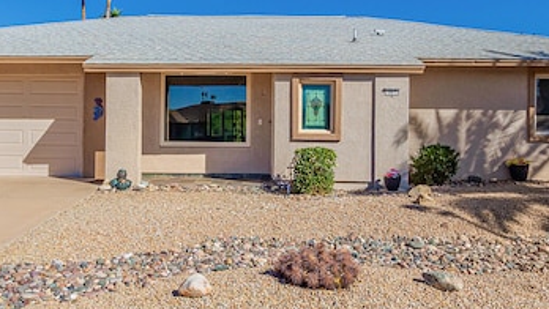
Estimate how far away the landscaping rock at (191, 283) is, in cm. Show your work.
Edges: (176, 288), (211, 288)
Actual span ~ 31.9 cm
Span in pixels = 211 - 176 = 35 px
Focal length ~ 480 px
Distance = focal length * actual span / span in pixels = 480 * 31.9 / 35 = 437.5 cm
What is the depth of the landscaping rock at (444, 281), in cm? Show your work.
Edges: (421, 273), (462, 288)
Actual span ~ 41.7 cm
Span in pixels = sqrt((462 - 421)**2 + (288 - 273)**2) = 44 px
Distance = focal length * actual span / span in pixels = 480 * 41.7 / 44 = 454.9 cm
